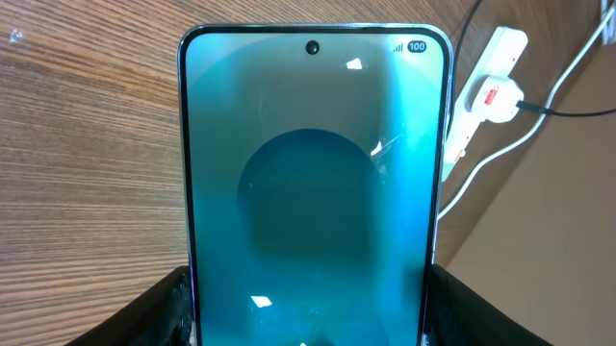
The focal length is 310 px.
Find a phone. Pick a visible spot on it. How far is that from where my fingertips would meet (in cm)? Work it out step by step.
Where the fingertips would meet: pixel (305, 284), depth: about 9.5 cm
Phone: pixel (315, 100), depth: about 7.9 cm
Forward = object depth - fingertip depth = 7.9 - 9.5 = -1.6 cm
Right of the fingertips: about 0.3 cm
Down from the fingertips: about -5.2 cm
Straight-line distance = sqrt(forward^2 + right^2 + down^2) = sqrt((-1.6)^2 + 0.3^2 + (-5.2)^2) = 5.4 cm
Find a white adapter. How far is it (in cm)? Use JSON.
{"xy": [507, 42], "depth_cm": 36.3}
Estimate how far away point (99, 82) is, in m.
0.166
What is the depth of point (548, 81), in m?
0.557
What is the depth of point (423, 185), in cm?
8.4
